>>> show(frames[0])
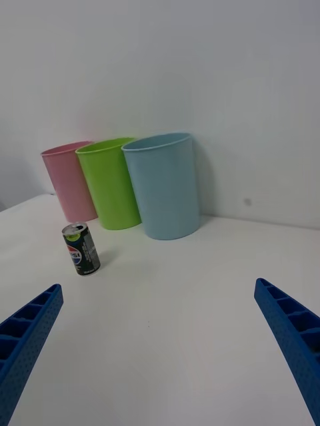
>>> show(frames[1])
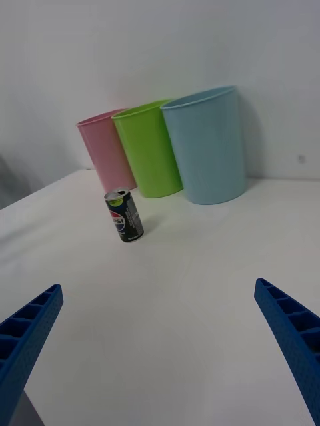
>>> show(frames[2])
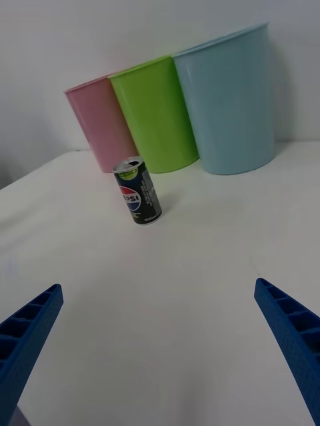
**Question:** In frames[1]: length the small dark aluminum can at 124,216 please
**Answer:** Maybe 11.0 centimeters.

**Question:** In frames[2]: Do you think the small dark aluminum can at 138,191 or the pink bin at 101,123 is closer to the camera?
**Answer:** Going with the small dark aluminum can.

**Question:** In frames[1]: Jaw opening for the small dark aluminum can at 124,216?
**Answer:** Close to 5.2 centimeters.

